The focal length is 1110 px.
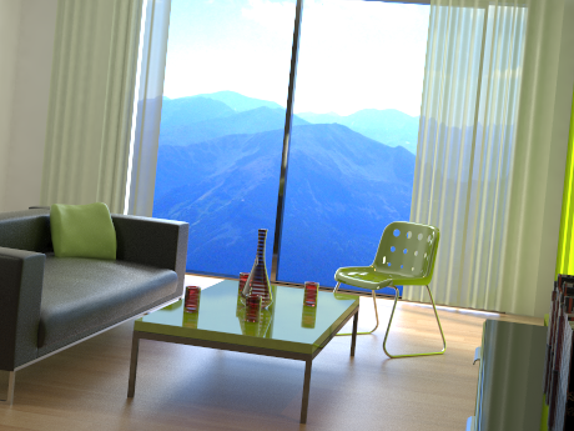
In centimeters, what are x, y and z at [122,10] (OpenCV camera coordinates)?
(-137, -171, 912)

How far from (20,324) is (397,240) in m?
3.04

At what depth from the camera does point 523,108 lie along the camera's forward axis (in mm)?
8573

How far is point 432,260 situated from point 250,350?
7.23ft

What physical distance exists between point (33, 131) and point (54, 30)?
0.89 m

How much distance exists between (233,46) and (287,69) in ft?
2.63

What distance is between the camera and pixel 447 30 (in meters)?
8.66

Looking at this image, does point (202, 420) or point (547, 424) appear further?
point (202, 420)

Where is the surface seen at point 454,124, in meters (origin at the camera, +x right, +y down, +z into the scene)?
(1.31, -0.71, 8.67)

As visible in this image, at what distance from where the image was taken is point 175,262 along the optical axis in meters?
6.87

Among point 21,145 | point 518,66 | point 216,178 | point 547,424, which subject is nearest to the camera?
point 547,424

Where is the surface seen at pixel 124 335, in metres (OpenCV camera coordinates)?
(-0.94, 0.69, 6.38)

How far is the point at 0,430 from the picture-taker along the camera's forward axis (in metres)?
4.26

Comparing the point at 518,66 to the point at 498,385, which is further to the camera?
the point at 518,66

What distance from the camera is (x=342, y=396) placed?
17.7 feet

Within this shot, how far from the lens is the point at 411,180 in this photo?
594 inches

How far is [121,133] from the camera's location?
9.18 metres

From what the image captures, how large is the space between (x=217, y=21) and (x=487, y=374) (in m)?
12.3

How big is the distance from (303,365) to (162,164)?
932 cm

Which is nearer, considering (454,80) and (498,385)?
(498,385)

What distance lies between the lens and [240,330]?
16.3ft

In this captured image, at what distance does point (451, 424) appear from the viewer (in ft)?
16.7

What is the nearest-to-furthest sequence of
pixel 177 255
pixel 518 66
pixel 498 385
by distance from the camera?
pixel 498 385 < pixel 177 255 < pixel 518 66
